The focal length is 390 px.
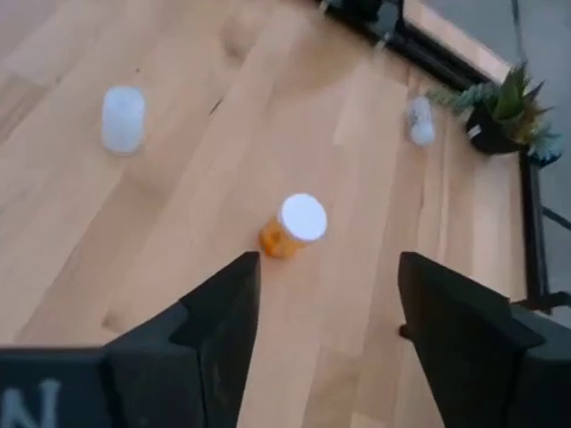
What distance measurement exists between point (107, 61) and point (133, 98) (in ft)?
0.36

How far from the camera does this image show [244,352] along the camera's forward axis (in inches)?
3.70

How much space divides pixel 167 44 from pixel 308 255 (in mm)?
287

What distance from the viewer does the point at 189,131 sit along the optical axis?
0.41m

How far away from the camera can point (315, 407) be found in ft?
1.14

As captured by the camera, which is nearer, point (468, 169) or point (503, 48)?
point (468, 169)

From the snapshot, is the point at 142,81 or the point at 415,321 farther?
the point at 142,81

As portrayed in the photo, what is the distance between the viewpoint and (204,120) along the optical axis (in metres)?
0.42

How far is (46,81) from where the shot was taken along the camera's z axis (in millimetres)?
363

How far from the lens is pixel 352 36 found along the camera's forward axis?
59.3cm

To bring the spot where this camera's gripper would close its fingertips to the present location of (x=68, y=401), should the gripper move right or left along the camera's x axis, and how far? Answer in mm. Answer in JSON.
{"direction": "left", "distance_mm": 32}

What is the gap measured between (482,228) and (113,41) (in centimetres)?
52.5

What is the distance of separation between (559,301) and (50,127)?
437 mm

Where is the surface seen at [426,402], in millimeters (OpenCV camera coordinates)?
(146, 195, 395)

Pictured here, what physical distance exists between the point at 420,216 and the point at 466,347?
0.45 meters

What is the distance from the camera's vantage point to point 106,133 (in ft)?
1.14

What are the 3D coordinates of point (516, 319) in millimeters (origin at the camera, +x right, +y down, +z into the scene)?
(43, 20, 70)

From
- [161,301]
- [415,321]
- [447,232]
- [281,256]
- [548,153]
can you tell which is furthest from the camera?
[548,153]

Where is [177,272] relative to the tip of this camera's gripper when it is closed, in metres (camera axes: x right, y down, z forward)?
(-0.108, 0.034, 0.235)

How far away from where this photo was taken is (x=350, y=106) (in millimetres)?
528

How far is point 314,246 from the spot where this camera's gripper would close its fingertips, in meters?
0.31

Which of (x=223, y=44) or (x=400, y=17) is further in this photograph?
(x=400, y=17)

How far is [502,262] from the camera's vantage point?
53.2cm

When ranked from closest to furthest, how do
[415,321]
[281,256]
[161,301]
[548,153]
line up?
1. [415,321]
2. [161,301]
3. [281,256]
4. [548,153]

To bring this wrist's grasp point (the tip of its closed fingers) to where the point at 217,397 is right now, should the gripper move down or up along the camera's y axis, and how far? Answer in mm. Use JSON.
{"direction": "down", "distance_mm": 17}

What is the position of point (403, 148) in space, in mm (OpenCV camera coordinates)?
(168, -93, 542)

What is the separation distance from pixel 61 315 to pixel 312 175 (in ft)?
0.93
